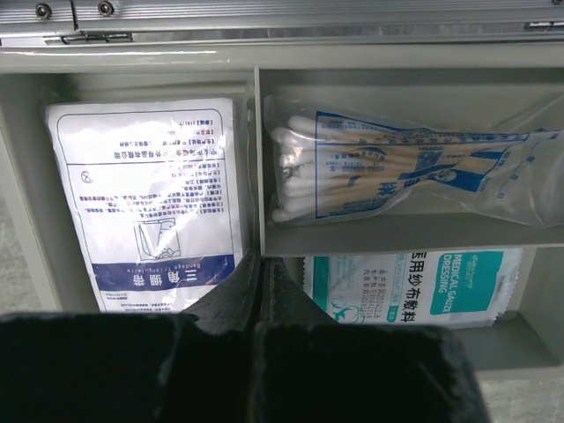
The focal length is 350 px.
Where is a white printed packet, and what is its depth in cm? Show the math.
Position in the image: (147, 169)
Edge pixels: (71, 211), (238, 199)
Span in the image = √((238 - 71)² + (211 - 199)²) = 167 px
Actual span ≈ 7.1 cm
Depth = focal length · actual span / span in the image = 350 · 7.1 / 167 = 14.9 cm
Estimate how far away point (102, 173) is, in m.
0.138
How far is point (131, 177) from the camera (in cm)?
13.8
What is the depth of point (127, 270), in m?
0.155
